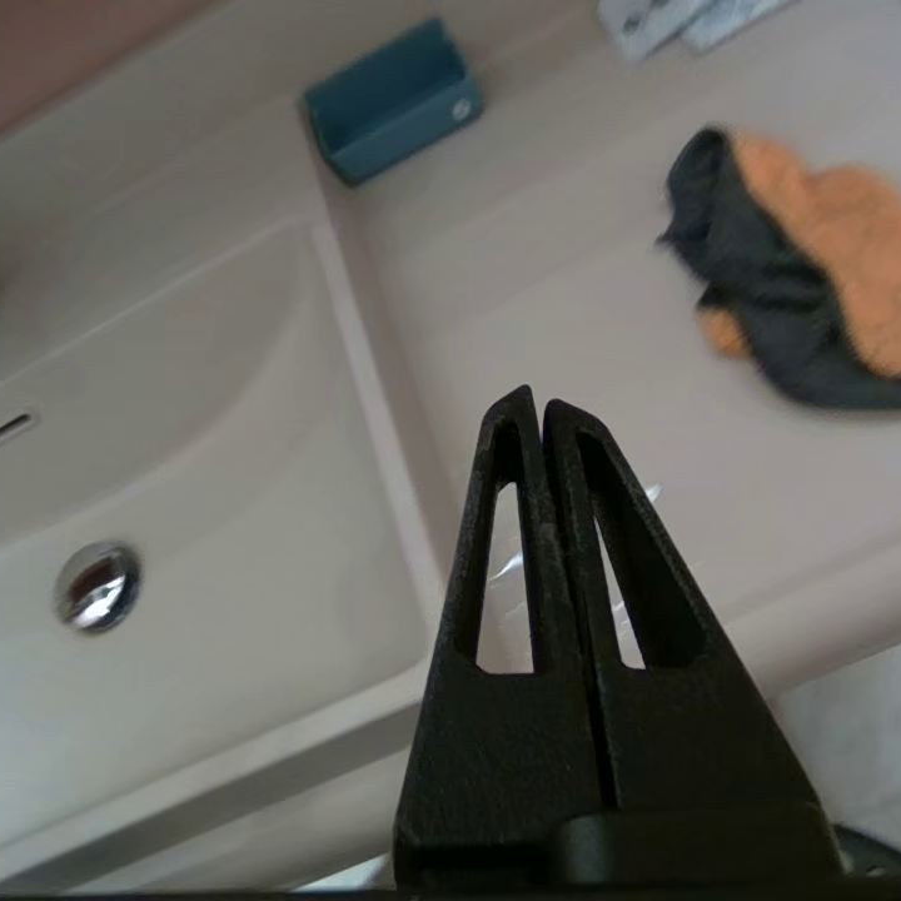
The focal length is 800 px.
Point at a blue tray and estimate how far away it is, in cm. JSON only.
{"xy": [399, 98], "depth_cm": 59.1}
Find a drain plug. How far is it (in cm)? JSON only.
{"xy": [99, 580], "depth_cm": 59.9}
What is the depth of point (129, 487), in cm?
64.2
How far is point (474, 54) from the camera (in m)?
0.59
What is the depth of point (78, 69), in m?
0.53
